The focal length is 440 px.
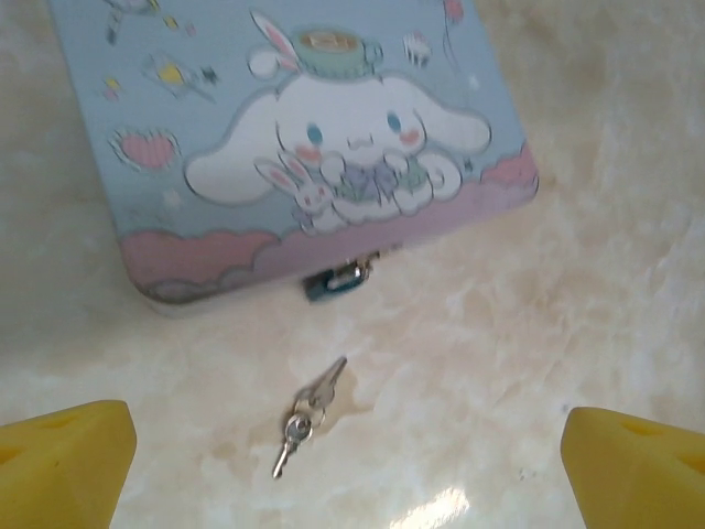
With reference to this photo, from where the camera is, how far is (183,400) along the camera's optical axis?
0.191 metres

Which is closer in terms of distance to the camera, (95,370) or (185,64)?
(185,64)

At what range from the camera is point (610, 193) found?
32.6 centimetres

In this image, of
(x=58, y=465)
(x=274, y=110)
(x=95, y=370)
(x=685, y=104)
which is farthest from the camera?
(x=685, y=104)

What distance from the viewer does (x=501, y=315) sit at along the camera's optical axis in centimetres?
26.5

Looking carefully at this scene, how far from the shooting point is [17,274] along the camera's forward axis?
0.178 meters

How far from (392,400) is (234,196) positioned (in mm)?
141

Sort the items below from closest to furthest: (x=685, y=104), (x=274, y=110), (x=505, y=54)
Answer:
(x=274, y=110), (x=505, y=54), (x=685, y=104)

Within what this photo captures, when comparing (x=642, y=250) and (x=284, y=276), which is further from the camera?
(x=642, y=250)

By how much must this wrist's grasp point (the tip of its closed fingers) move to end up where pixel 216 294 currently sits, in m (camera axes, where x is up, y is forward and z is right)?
(0.026, 0.041, -0.041)

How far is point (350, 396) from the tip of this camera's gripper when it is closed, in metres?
0.130

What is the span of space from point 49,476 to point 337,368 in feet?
0.518

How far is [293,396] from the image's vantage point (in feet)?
0.688

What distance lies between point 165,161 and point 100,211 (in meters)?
0.081

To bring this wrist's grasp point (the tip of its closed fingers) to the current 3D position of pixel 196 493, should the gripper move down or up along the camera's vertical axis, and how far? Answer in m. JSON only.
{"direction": "down", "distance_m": 0.063}

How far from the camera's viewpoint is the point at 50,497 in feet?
0.230

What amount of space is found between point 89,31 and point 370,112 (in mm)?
97

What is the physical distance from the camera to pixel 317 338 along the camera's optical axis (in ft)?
0.720

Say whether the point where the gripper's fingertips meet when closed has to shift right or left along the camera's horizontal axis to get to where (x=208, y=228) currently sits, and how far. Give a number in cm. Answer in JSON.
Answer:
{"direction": "left", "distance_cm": 4.4}

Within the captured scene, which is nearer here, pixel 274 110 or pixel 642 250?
pixel 274 110

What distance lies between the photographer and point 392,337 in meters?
0.235

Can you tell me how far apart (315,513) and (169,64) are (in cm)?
19.7

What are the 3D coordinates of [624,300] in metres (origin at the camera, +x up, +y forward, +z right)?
(-0.023, 0.307, 0.199)

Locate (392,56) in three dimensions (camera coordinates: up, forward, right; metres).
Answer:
(0.087, 0.177, 0.020)

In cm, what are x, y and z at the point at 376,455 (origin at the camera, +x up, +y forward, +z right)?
(-9.5, 21.8, 1.6)

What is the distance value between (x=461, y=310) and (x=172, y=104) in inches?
7.33

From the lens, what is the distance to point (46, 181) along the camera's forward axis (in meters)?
0.189
